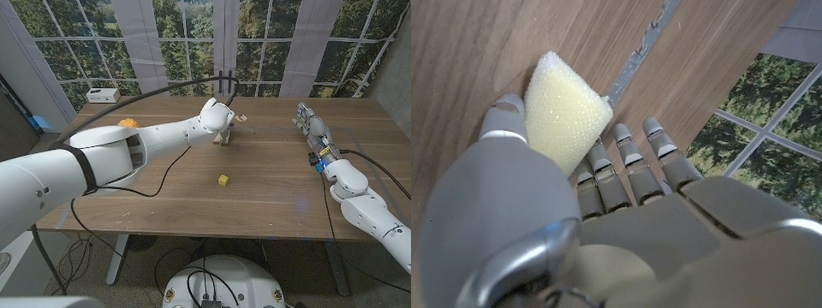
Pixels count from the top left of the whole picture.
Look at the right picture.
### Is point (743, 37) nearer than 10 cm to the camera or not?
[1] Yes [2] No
[2] No

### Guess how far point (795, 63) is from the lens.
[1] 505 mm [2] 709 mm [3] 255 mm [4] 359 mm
[4] 359 mm

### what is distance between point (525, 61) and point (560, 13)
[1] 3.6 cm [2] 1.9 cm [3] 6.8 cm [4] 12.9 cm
[1] 3.6 cm

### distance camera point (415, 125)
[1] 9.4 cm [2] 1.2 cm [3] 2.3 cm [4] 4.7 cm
[1] 9.4 cm

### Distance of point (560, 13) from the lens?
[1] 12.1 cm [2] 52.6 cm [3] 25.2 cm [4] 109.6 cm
[1] 12.1 cm

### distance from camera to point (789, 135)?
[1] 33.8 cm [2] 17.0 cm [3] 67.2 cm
[1] 33.8 cm

